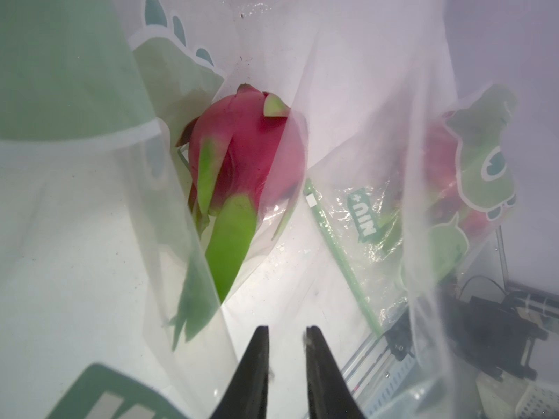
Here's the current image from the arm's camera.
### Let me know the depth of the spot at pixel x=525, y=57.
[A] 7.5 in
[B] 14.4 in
[B]

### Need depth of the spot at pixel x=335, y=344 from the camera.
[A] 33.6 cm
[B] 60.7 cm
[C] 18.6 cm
[A]

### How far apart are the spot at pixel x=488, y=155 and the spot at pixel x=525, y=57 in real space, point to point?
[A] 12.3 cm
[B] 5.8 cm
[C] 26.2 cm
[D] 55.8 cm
[C]

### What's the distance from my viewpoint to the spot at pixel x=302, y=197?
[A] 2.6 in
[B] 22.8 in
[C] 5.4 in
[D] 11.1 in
[D]

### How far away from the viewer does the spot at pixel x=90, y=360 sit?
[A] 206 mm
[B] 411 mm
[A]

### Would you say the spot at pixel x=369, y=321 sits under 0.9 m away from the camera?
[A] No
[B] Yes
[B]

